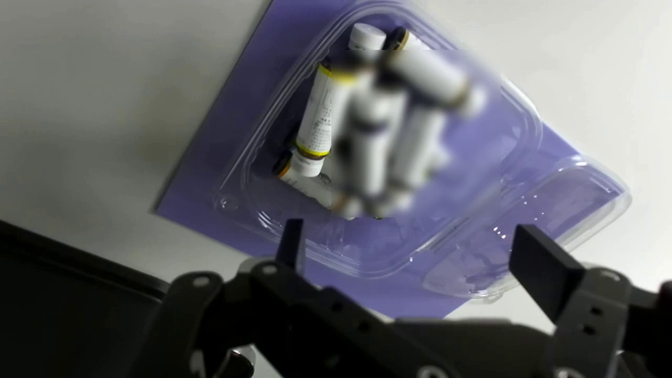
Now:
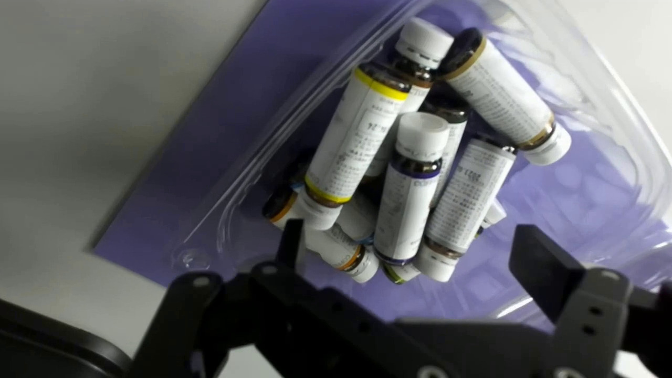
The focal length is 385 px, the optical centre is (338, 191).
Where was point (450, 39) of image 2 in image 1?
[383, 36]
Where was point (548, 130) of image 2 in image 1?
[463, 93]
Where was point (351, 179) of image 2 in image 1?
[325, 138]
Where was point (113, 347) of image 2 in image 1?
hidden
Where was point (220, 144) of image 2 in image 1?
[237, 125]
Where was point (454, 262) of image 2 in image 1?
[414, 196]
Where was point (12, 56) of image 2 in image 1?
[94, 77]
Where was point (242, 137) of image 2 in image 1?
[252, 118]
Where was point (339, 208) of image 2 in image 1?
[321, 160]
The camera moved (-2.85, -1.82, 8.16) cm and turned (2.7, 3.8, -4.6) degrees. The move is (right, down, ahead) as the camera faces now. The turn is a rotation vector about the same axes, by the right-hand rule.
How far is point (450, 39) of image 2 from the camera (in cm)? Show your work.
Match in image 1: (383, 36)
Lens distortion: small
Without the rotation = (383, 36) rotated by (-2.7, -3.8, 4.6) degrees = (368, 61)
Disparity in x = 368 - 450 = -82 px
Pixels from centre = 368 - 338 = 30 px
Depth = (focal length × move right - pixels from centre × move ahead) / disparity = (385 × (-2.85) - 30 × 8.16) / (-82) = (-1097.25 - 244.8) / (-82) = -1342.05 / (-82) = 16.4 cm
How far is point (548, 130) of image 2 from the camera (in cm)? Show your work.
Match in image 1: (463, 93)
Lens distortion: small
Without the rotation = (463, 93) rotated by (-2.7, -3.8, 4.6) degrees = (441, 123)
Disparity in x = 441 - 548 = -107 px
Pixels from centre = 441 - 338 = 103 px
Depth = (focal length × move right - pixels from centre × move ahead) / disparity = (385 × (-2.85) - 103 × 8.16) / (-107) = (-1097.25 - 840.48) / (-107) = -1937.73 / (-107) = 18.1 cm
